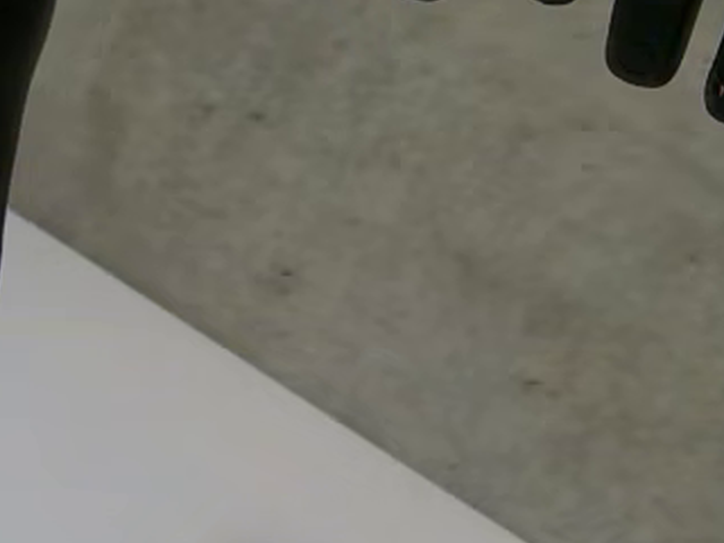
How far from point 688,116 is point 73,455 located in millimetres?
451

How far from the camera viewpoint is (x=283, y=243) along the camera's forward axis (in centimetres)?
68.1

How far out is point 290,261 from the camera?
0.68 metres

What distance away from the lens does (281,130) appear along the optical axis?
667 millimetres

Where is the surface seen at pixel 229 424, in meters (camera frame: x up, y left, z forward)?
(-0.104, 0.089, 0.602)

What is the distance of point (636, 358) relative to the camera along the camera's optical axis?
643mm

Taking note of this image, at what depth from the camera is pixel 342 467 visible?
630 mm

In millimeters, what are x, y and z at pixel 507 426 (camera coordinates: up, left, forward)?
(-118, -111, 671)

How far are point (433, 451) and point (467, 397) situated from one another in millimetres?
52

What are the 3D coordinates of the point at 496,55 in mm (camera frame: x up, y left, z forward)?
(151, -95, 628)

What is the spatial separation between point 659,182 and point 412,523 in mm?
293

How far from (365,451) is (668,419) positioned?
0.23 metres

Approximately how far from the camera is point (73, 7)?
0.68m

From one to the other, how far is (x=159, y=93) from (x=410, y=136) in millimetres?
194

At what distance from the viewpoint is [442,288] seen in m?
0.66

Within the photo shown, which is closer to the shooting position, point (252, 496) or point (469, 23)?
point (252, 496)

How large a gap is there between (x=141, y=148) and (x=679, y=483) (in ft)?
1.57

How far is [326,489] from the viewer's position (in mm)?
589

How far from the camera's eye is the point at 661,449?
65.0cm
